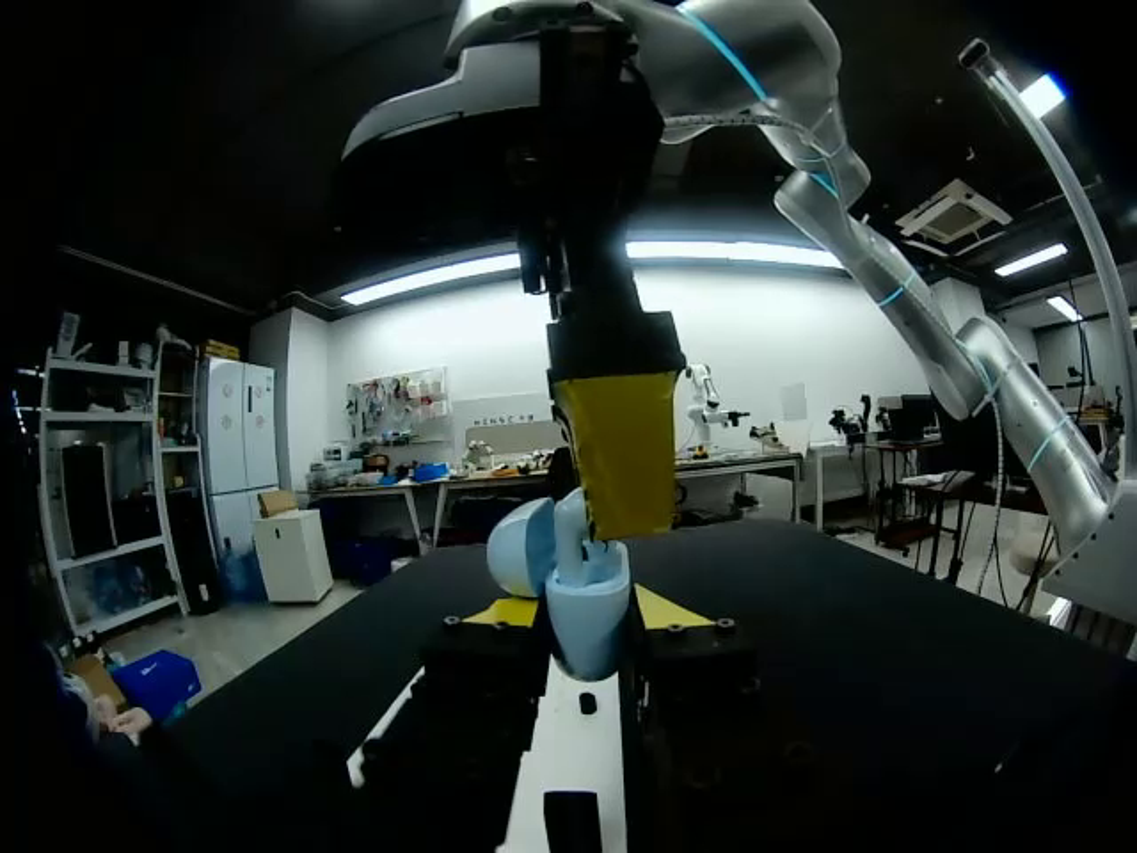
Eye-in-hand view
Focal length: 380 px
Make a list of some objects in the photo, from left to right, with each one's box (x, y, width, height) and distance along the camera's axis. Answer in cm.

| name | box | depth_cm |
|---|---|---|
| white cabinet | [254, 510, 78, 92] | 179.4 |
| white pegboard | [345, 368, 108, 76] | 310.0 |
| blue storage bin | [412, 464, 36, 19] | 268.8 |

